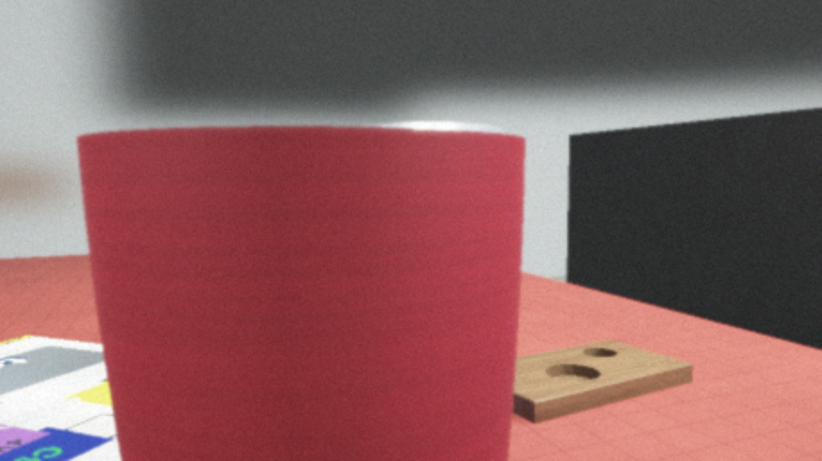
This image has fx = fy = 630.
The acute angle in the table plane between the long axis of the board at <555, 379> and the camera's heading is 62 degrees.
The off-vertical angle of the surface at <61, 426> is 90 degrees.
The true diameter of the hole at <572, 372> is 1 in.
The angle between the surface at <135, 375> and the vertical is 3 degrees.
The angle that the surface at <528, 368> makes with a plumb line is 90 degrees.
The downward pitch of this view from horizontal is 5 degrees.
